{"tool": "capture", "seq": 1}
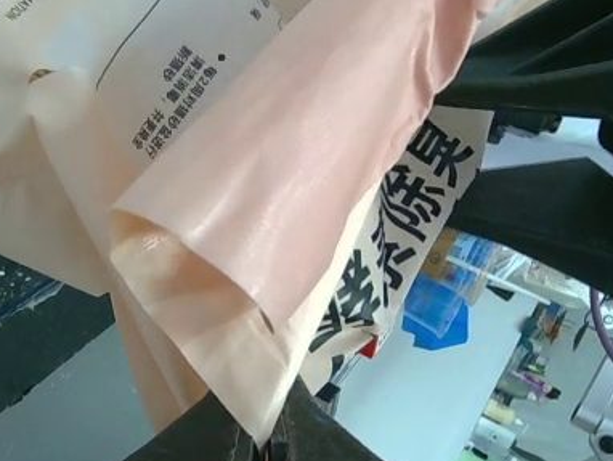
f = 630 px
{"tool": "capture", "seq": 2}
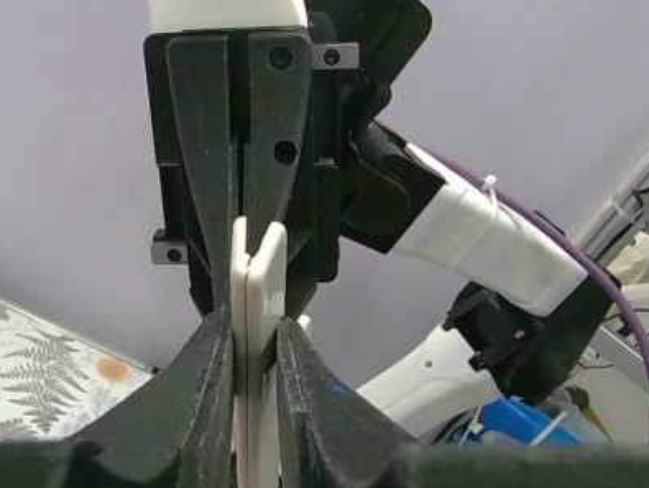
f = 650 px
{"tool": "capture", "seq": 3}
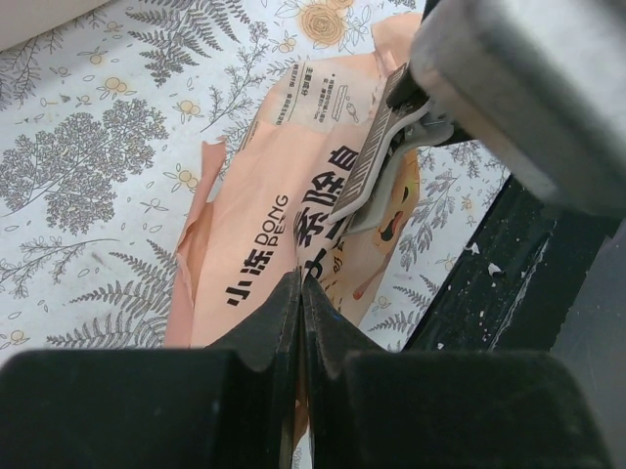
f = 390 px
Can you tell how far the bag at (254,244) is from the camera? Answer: 18.4 cm
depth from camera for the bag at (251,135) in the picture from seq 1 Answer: 10.3 cm
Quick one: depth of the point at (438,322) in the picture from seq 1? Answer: 96.8 cm
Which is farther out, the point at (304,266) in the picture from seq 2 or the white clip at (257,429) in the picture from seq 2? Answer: The point at (304,266) in the picture from seq 2
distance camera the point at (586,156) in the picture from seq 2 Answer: 74.9 cm
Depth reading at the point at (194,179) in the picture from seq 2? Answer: 21.9 cm
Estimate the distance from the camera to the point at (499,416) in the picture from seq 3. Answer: 3.0 cm
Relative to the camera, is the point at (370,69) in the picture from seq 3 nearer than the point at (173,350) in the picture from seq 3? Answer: No
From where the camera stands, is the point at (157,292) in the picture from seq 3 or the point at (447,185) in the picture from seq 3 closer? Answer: The point at (157,292) in the picture from seq 3
